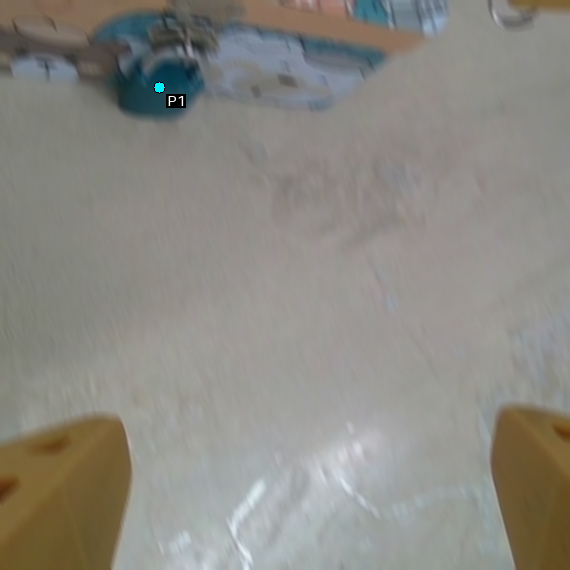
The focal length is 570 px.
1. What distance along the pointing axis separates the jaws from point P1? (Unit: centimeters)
Approx. 12.4 cm.
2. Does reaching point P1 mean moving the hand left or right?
Left.
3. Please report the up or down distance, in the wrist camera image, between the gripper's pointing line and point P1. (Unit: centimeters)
3.2 cm up.
